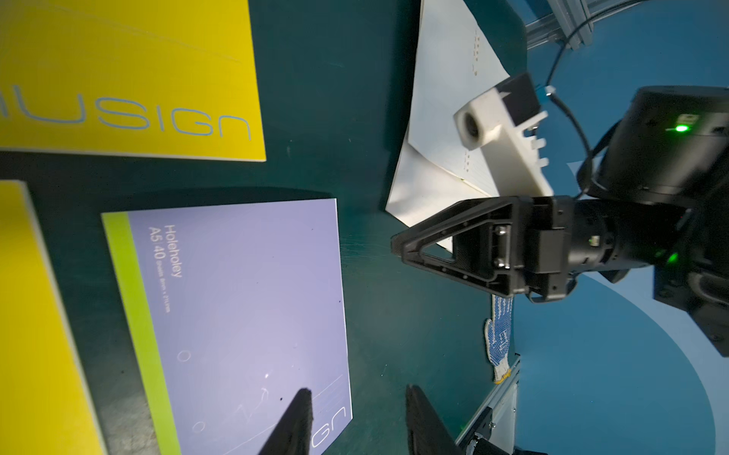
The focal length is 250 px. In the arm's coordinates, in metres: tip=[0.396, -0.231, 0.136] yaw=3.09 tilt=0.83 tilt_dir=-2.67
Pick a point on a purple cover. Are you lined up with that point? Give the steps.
Purple cover: pixel (244, 308)
Going straight down, the gripper lands at: (246, 307)
Offset right in the picture ≈ -0.001 m
Offset up in the picture ≈ 0.000 m
Picture right, in the arm's axes = (cos(yaw), sin(yaw)) = (cos(3.09), sin(3.09)) = (-0.999, 0.052)
Picture up, in the arm's axes = (-sin(yaw), cos(yaw)) = (-0.052, -0.999)
Move = offset right × picture right + offset up × picture up = -0.001 × (-0.999, 0.052) + 0.000 × (-0.052, -0.999) = (0.001, 0.000) m
Goal = tip + move = (0.396, -0.231) + (0.001, 0.000) = (0.397, -0.231) m
Distance to move = √(0.001² + 0.000²) = 0.001 m
Lined up (within 0.02 m)? 0.001 < 0.02, so yes
